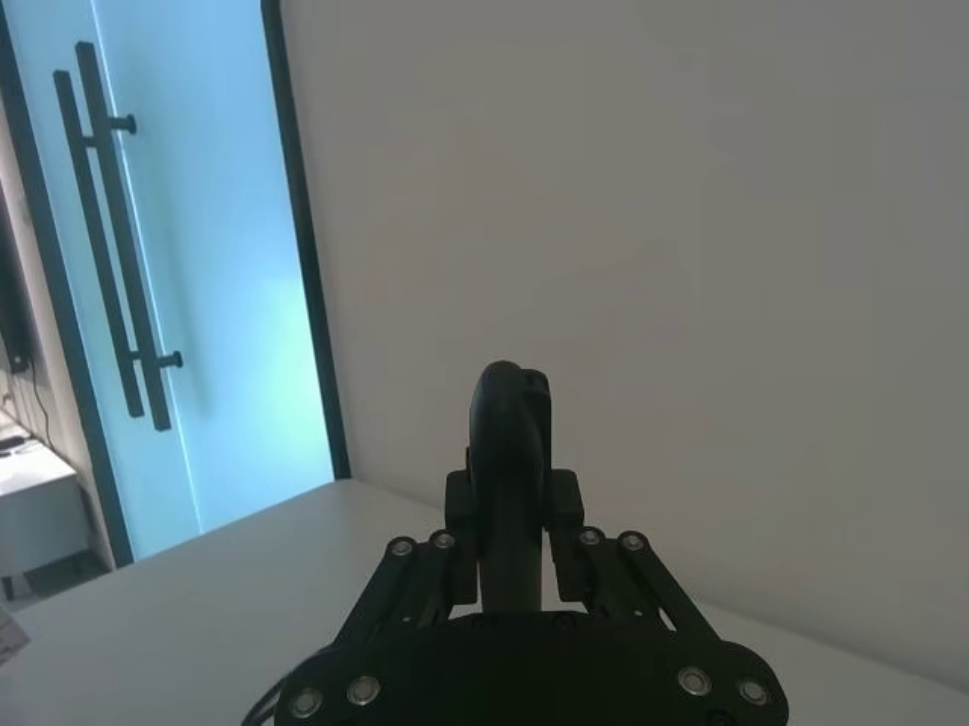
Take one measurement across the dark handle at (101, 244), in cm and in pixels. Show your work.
Actual size: about 102.4 cm
Opposite edges: (63, 71), (139, 415)
Size in the image = sqrt((139 - 63)^2 + (415 - 71)^2) = 352 px
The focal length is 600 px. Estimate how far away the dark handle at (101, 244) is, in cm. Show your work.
Depth = focal length * actual size / size in the image = 600 * 102.4 / 352 = 174.5 cm
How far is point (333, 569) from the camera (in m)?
0.637
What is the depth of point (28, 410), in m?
3.393
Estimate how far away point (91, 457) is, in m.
2.408
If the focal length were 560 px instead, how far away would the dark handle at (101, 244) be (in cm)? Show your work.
Depth = focal length * actual size / size in the image = 560 * 102.4 / 352 = 162.9 cm
